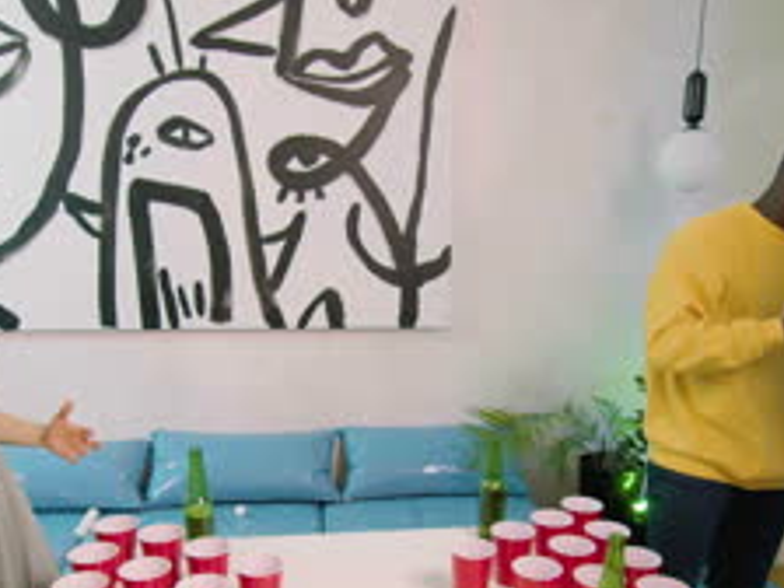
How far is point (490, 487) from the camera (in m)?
1.458
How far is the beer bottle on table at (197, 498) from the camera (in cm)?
142.8
